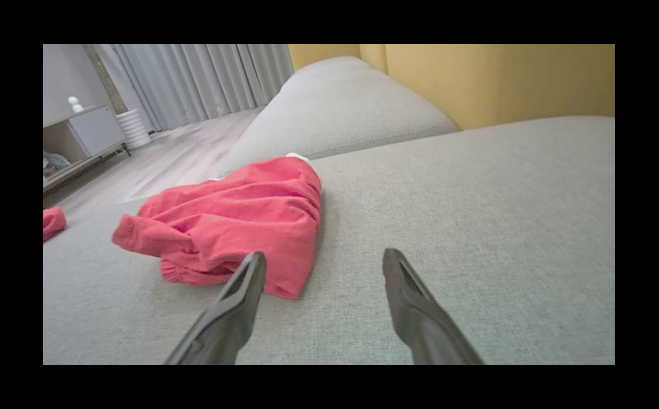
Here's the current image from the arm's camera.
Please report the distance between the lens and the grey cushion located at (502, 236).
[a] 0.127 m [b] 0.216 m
b
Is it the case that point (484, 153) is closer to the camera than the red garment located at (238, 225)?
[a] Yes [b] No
b
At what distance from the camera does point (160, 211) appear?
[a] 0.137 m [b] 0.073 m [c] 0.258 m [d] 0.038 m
c
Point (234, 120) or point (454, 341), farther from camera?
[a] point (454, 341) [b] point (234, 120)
b
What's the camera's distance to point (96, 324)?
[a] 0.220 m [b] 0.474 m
a
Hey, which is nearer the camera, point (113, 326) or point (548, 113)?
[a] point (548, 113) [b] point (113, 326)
b
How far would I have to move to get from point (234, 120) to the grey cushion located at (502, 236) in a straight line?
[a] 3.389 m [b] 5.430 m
a
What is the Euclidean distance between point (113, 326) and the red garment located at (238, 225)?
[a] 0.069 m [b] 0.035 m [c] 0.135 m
c
